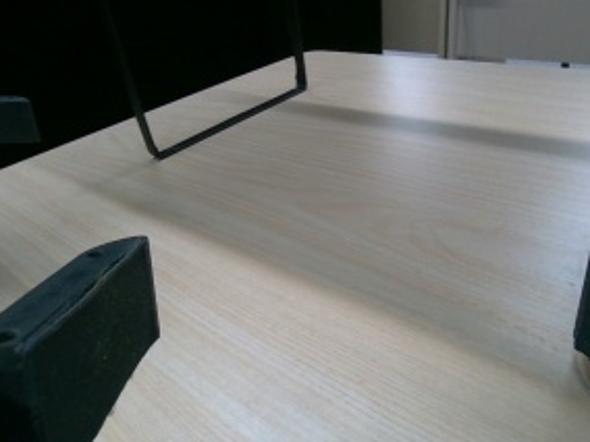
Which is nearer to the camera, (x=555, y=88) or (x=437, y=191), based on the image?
(x=437, y=191)

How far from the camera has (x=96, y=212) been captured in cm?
32.6

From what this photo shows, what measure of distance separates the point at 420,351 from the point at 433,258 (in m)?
0.063

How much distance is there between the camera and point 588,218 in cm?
23.9

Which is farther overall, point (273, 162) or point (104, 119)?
point (104, 119)

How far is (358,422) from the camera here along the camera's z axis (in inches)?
6.31

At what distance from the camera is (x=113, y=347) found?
0.069m

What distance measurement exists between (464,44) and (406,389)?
1744 millimetres

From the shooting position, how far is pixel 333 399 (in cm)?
17.0

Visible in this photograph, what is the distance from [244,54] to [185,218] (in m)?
0.974

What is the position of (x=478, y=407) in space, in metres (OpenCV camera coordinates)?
(0.066, 0.067, 0.157)

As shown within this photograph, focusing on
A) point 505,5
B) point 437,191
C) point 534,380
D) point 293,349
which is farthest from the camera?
point 505,5

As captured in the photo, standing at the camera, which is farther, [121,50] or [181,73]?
[181,73]

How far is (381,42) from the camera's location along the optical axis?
4.821 ft

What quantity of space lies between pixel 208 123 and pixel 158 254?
217 millimetres

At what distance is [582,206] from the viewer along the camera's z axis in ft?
0.815

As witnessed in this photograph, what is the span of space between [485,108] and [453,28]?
4.714 feet

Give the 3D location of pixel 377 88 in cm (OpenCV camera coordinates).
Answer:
(8.8, -14.2, 47.7)

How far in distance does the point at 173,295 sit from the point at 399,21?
5.862 ft

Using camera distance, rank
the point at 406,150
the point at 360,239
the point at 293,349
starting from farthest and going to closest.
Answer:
the point at 406,150
the point at 360,239
the point at 293,349

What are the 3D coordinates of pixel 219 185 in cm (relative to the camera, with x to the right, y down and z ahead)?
(-5.5, -2.6, 33.5)

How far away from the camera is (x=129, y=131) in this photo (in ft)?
1.521

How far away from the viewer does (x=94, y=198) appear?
34.6 cm
